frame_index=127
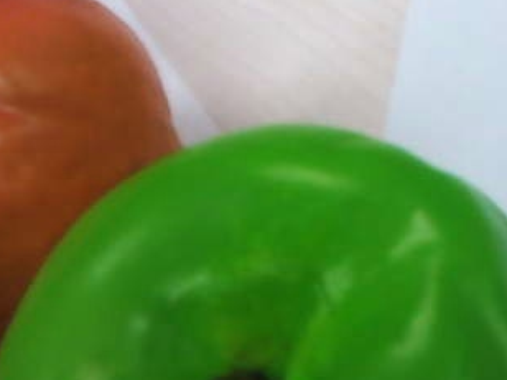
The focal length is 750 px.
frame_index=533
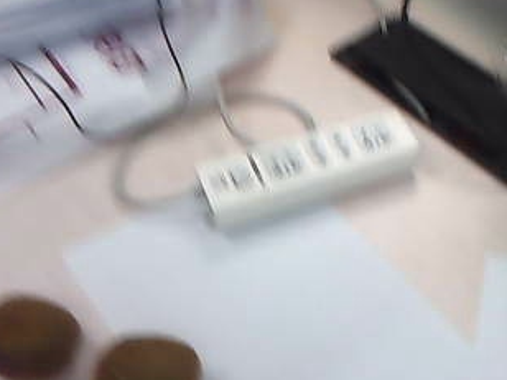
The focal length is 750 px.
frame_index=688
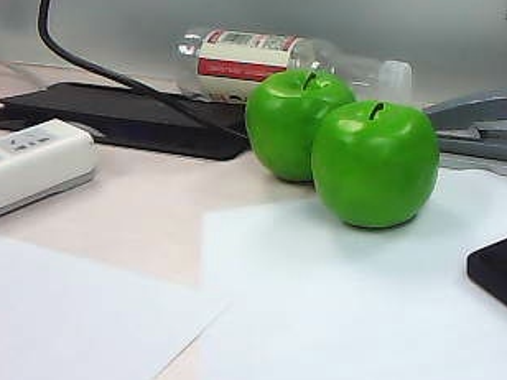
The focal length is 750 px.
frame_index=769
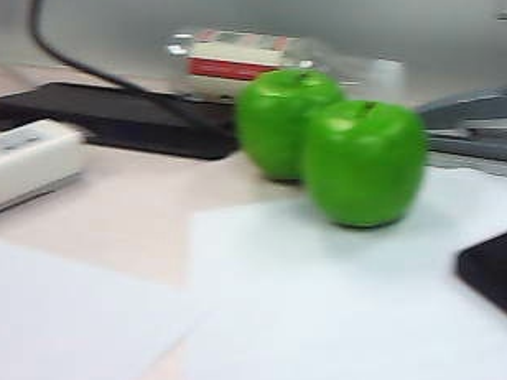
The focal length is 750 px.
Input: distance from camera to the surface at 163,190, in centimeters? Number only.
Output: 54.8
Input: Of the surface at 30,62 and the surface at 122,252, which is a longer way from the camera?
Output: surface at 30,62
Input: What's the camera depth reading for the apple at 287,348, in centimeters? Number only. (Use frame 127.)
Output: 8.5
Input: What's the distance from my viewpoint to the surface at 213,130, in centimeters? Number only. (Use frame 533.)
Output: 73.9
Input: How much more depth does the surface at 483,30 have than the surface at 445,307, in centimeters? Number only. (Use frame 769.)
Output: 19.1
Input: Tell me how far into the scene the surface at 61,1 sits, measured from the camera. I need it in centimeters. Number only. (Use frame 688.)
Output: 79.0
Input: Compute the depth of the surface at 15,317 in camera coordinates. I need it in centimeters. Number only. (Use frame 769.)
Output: 43.0
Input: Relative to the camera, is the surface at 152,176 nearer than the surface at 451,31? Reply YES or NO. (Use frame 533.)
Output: YES
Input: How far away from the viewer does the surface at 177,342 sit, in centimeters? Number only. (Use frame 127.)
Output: 8.6
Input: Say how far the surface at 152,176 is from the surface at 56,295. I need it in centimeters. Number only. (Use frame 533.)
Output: 13.7
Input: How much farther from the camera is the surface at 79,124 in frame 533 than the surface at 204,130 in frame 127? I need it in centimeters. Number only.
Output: 53.1
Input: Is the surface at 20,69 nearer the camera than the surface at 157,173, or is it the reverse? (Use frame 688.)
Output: surface at 157,173
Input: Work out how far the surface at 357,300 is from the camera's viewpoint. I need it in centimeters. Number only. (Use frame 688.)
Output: 40.2
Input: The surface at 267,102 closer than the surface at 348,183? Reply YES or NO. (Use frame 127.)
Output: NO
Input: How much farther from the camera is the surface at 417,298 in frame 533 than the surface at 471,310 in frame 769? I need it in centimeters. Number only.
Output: 21.8
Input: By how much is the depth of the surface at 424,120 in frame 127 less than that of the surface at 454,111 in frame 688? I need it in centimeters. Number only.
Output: 36.3
